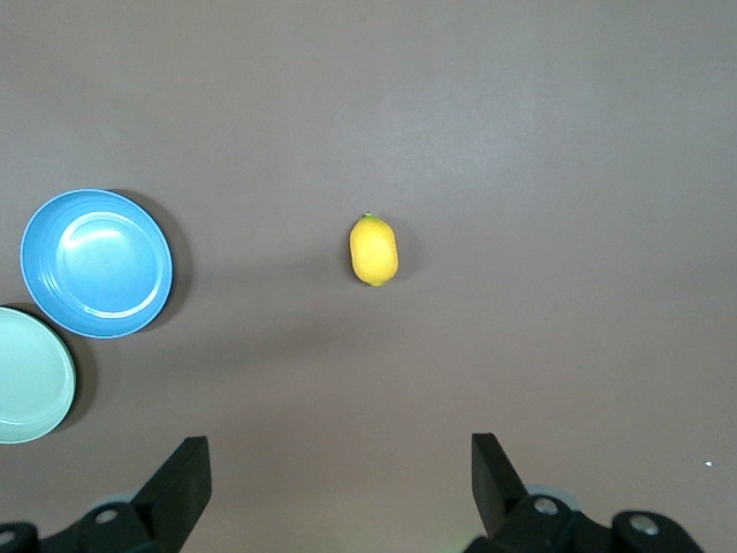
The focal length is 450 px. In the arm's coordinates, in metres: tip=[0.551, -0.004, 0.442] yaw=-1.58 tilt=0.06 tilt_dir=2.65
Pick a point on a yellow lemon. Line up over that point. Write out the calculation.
Yellow lemon: pixel (374, 258)
Where the gripper would land: (367, 273)
Gap right in the picture ≈ 0.009 m
Gap up in the picture ≈ 0.018 m
Picture right, in the arm's axes = (cos(yaw), sin(yaw)) = (cos(-1.58), sin(-1.58)) = (-0.009, -1.000)
Picture up, in the arm's axes = (-sin(yaw), cos(yaw)) = (1.000, -0.009)
Move = gap right × picture right + gap up × picture up = 0.009 × (-0.009, -1.000) + 0.018 × (1.000, -0.009) = (0.018, -0.009) m
Target = tip + move = (0.551, -0.004) + (0.018, -0.009) = (0.569, -0.013) m
Distance to move = √(0.018² + (-0.009)²) = 0.02012 m
Lined up before the move (within 0.02 m)? 0.02012 ≥ 0.02, so no
